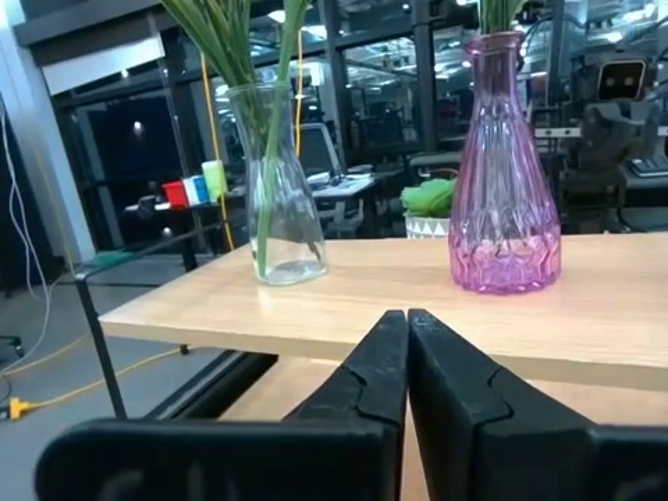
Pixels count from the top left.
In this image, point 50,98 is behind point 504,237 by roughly 4.0 meters.
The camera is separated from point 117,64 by 3.9 meters.
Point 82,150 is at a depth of 4.3 meters.
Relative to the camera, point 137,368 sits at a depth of 2.4 meters.
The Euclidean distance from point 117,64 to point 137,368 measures 2.8 meters.
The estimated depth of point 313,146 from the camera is 2.8 meters.
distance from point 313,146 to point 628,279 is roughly 2.7 meters
